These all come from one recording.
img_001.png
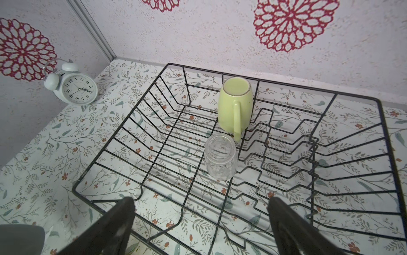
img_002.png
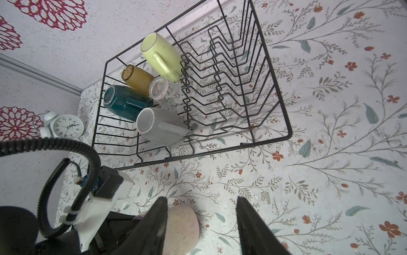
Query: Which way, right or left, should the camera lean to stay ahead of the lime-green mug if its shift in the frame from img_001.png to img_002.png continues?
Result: left
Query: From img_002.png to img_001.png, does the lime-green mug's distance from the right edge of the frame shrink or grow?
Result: shrink
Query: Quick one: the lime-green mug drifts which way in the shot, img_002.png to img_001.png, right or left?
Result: right
